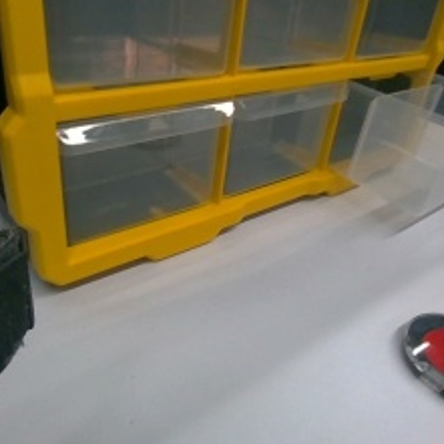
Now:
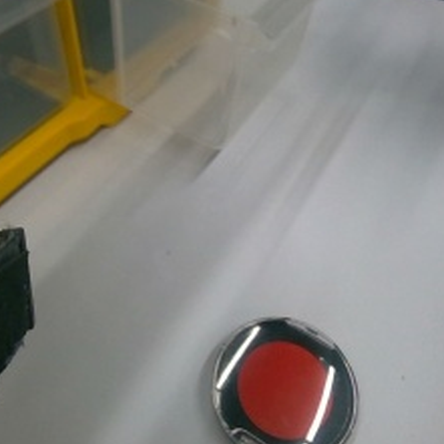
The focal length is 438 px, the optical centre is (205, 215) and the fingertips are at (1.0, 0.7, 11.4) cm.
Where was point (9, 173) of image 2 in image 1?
[272, 195]
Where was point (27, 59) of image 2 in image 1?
[289, 142]
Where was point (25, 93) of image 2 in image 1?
[282, 161]
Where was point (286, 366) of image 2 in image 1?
out of view
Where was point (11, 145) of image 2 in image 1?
[274, 182]
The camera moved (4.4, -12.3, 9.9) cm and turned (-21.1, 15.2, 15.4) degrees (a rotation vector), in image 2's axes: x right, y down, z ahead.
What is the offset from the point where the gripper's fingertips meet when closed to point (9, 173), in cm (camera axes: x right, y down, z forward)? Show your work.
In image 1: (272, 195)
Lens distortion: small
Without the rotation = (272, 195) rotated by (21.1, -15.2, -15.4) degrees = (124, 21)
Shift in y = 21 - 173 = -152 px
Pixels from centre = 21 - 215 = -194 px
Depth = (focal length × move down - pixels from centre × move ahead) / shift = (438 × (-12.3) - (-194) × 9.9) / (-152) = (-5387.4 - (-1920.6)) / (-152) = -3466.8 / (-152) = 22.8 cm
Right of the camera = (x - centre x) × depth / focal length = (9 - 205) × 22.8 / 438 = -10.2 cm
Down from the camera = (y - centre y) × depth / focal length = (173 - 215) × 22.8 / 438 = -2.2 cm
From the fingertips = (right, down, depth) - fingertips = (-10.2, -2.2, 22.8) - (1.0, 0.7, 11.4) = (-11.2, -2.9, 11.4) cm
Is that point where the fingertips would close? no
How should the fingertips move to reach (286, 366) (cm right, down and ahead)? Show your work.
In image 1: out of view, so can't triangulate
Depth by eye ≈ 19.1 cm
Right of the camera = (x - centre x) × depth / focal length = (286 - 205) × 19.1 / 438 = 3.5 cm
Down from the camera = (y - centre y) × depth / focal length = (366 - 215) × 19.1 / 438 = 6.6 cm
From the fingertips = (right, down, depth) - fingertips = (3.5, 6.6, 19.1) - (1.0, 0.7, 11.4) = (2.5, 5.9, 7.7) cm
Is that point where the fingertips would close? no
